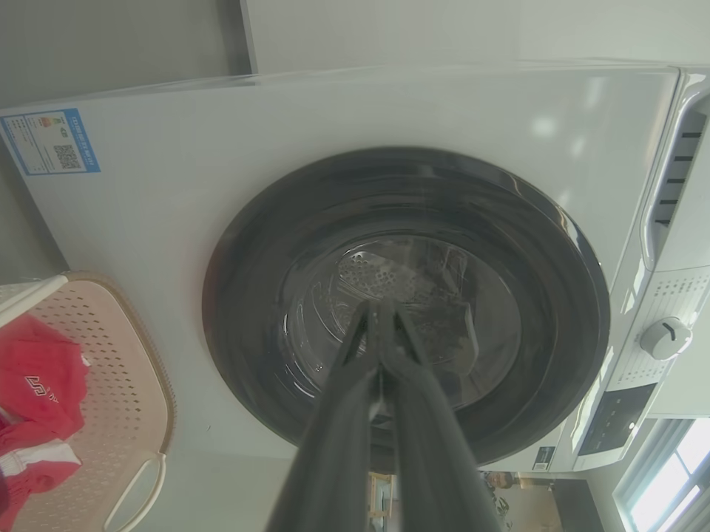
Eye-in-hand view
<question>Compared with the spot at (660,291), is the spot at (452,146) farther from the camera? Reply YES or NO.</question>
<answer>NO.</answer>
<question>Checking: how far is the spot at (390,44) from my camera right now? [cm]</question>
<answer>91.9 centimetres.</answer>
<question>The spot at (208,449) and the spot at (208,288): which is further from the camera?</question>
<answer>The spot at (208,449).</answer>
